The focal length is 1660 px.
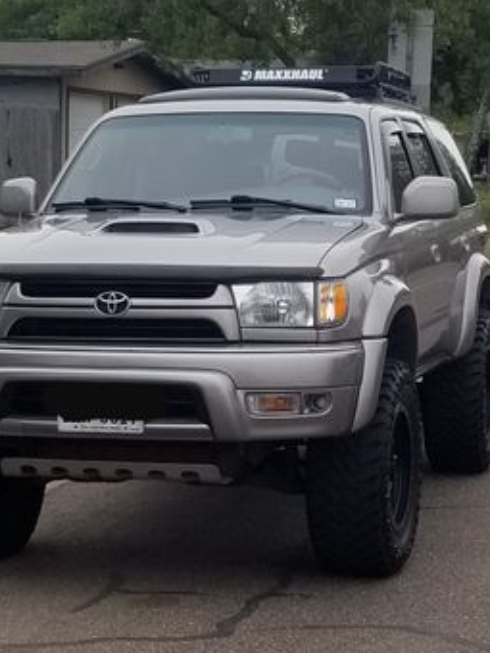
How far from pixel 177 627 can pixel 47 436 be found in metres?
0.88

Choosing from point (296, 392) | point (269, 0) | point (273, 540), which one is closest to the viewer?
point (296, 392)

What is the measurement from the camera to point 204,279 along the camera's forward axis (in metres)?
6.18

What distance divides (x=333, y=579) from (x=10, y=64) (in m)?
24.2

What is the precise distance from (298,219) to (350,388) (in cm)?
105

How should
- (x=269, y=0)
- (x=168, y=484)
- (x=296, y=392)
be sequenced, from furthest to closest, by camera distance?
(x=269, y=0), (x=168, y=484), (x=296, y=392)

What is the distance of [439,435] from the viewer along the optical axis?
8873mm

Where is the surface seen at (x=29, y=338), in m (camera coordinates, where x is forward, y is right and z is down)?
(6.41, -0.83, 0.05)

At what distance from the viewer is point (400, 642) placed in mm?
5856

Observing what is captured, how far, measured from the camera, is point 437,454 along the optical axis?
354 inches

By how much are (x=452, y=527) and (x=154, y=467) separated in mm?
2046

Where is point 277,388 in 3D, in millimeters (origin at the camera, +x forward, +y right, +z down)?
(6094, 120, 229)

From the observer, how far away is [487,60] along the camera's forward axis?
101 ft

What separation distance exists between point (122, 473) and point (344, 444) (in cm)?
87

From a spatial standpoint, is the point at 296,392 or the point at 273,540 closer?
the point at 296,392

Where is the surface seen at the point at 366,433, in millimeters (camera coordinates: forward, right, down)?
(6425, 468, 413)

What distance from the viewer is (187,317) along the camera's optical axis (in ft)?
20.3

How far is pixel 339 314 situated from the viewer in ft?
20.6

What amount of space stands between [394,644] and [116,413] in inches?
52.8

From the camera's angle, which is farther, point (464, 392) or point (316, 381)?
point (464, 392)

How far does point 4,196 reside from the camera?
7533 millimetres

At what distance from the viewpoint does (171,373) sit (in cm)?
612
